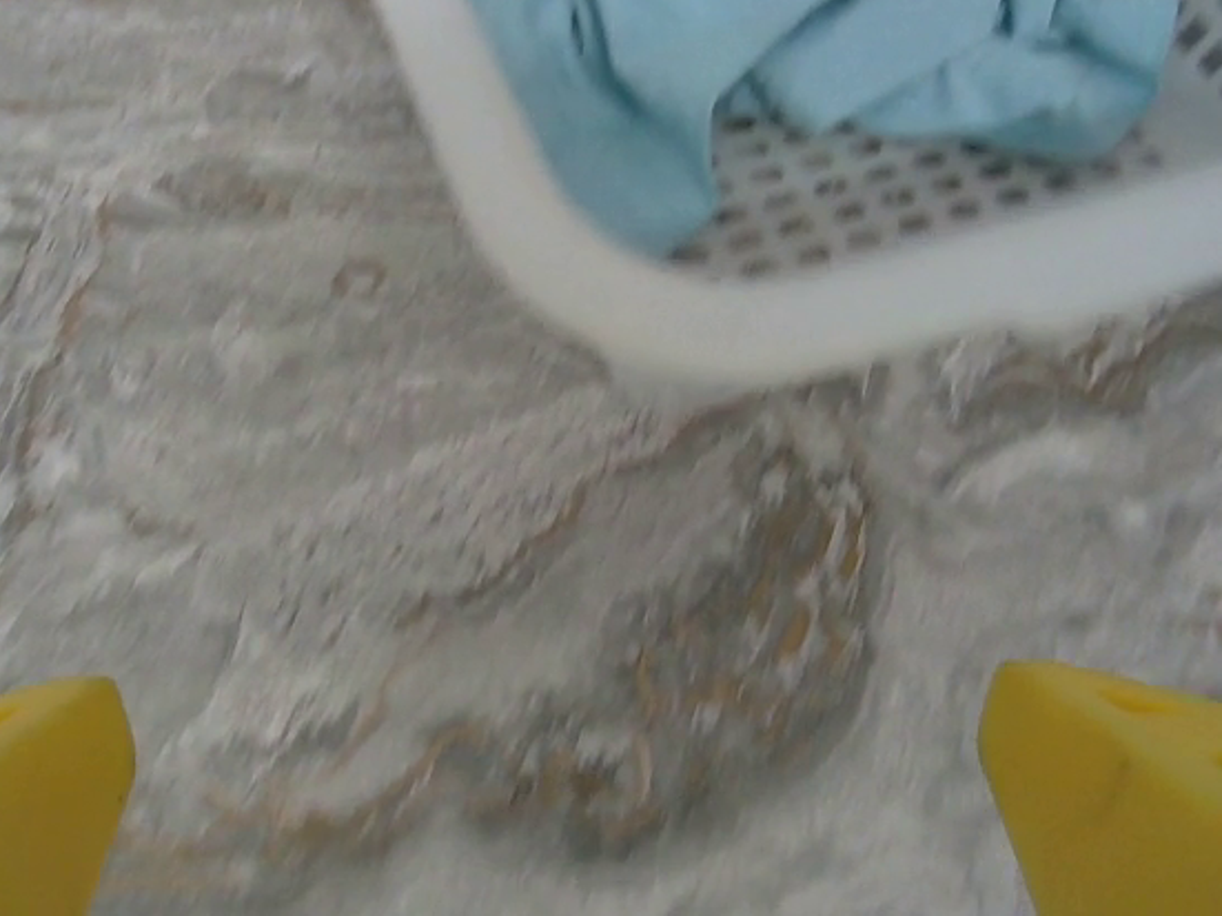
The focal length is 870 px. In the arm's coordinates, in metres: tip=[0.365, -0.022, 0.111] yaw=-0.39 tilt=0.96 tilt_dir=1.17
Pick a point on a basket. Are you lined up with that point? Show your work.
Basket: at (817, 222)
Spot straight below the gripper: (551, 789)
Offset right in the picture ≈ 0.074 m
Offset up in the picture ≈ 0.135 m
Picture right, in the arm's axes = (cos(yaw), sin(yaw)) = (cos(-0.39), sin(-0.39)) = (0.925, -0.380)
Picture up, in the arm's axes = (-sin(yaw), cos(yaw)) = (0.380, 0.925)
Move = offset right × picture right + offset up × picture up = 0.074 × (0.925, -0.380) + 0.135 × (0.380, 0.925) = (0.120, 0.097) m
Goal = tip + move = (0.365, -0.022) + (0.120, 0.097) = (0.485, 0.075) m
Distance to move = √(0.120² + 0.097²) = 0.154 m
Lined up (within 0.02 m)? 0.154 ≥ 0.02, so no
